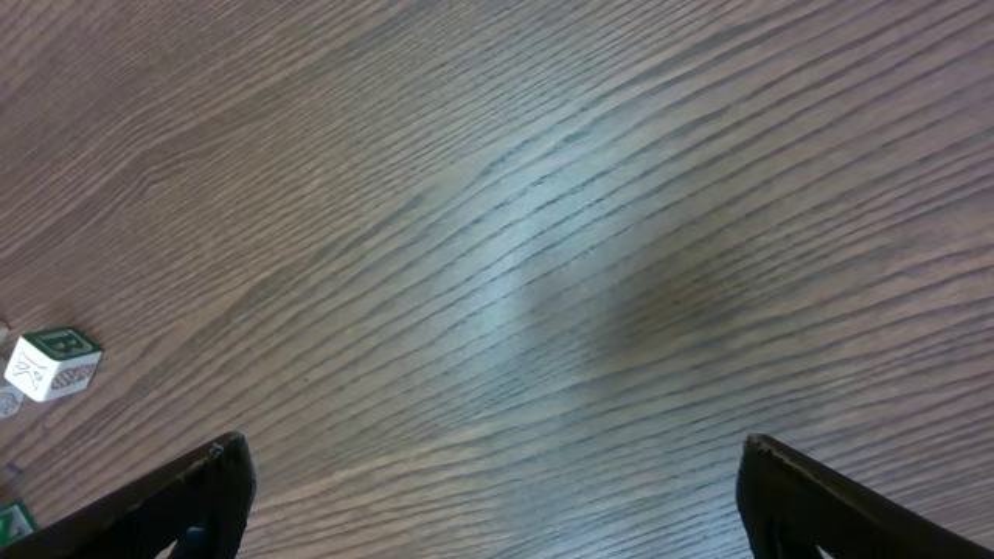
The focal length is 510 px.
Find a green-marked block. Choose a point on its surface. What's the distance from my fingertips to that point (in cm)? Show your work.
Where the fingertips would meet: pixel (491, 462), depth ≈ 9.5 cm
Green-marked block: pixel (52, 365), depth ≈ 29.1 cm
Forward = object depth - fingertip depth = 29.1 - 9.5 = 19.6 cm
Right of the fingertips ≈ -25.7 cm
Down from the fingertips ≈ 1.7 cm
Total distance = √(forward² + right² + down²) = √(19.6² + (-25.7)² + 1.7²) = 32.4 cm
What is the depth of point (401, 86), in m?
0.260
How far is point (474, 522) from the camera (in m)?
0.276
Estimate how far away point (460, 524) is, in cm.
27.8
